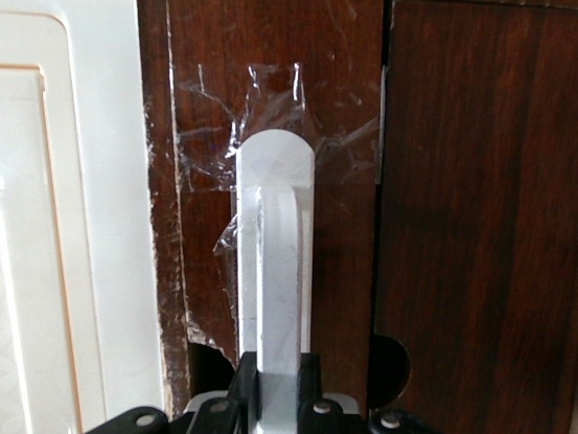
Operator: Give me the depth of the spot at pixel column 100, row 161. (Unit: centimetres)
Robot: The depth is 17.0 centimetres.
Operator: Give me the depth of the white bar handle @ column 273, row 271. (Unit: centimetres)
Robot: The depth is 13.6 centimetres.
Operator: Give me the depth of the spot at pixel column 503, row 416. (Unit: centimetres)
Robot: The depth is 20.5 centimetres.
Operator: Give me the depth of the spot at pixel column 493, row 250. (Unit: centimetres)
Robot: The depth is 18.2 centimetres.
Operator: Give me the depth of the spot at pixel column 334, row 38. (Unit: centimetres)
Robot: The depth is 15.4 centimetres.
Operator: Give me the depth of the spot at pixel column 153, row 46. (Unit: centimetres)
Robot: The depth is 15.3 centimetres.
